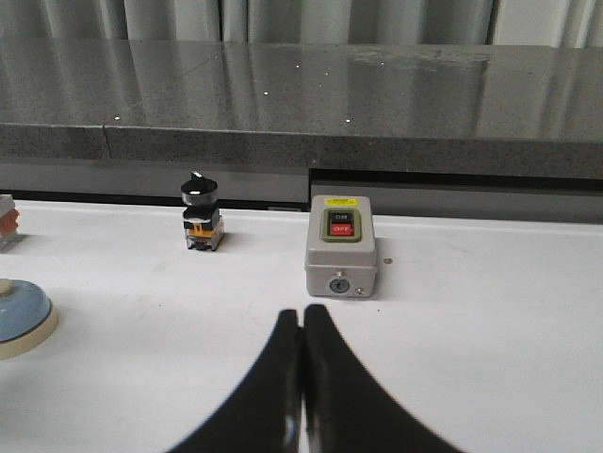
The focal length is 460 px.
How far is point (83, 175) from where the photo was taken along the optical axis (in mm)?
547

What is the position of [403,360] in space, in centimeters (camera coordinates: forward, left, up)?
(33.7, -7.6, -10.4)

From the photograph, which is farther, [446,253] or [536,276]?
[446,253]

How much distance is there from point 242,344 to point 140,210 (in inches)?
10.00

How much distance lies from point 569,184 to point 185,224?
404 millimetres

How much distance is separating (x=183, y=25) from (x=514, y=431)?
1031mm

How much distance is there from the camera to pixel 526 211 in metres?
0.512

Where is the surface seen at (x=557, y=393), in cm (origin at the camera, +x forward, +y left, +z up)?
(31.0, -17.2, -11.8)

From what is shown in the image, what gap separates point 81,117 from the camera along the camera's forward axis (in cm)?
52.9

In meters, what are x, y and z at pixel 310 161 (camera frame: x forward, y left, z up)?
(0.494, -0.013, 0.057)

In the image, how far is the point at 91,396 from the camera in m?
0.311

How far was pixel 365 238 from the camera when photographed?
1.268 ft

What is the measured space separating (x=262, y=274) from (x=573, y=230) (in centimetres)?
33.4

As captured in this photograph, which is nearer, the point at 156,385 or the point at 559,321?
the point at 156,385

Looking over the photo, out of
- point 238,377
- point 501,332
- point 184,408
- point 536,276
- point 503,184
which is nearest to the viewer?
point 184,408

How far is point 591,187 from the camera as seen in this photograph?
19.61 inches

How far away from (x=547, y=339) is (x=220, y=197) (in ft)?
1.181

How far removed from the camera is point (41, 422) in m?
0.293

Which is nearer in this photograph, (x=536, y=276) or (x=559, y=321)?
(x=559, y=321)

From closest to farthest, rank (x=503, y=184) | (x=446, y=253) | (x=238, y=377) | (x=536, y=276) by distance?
(x=238, y=377) < (x=536, y=276) < (x=446, y=253) < (x=503, y=184)

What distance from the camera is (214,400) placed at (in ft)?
1.012

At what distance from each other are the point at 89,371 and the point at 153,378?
0.152 feet

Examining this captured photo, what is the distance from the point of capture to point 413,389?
31.4 centimetres
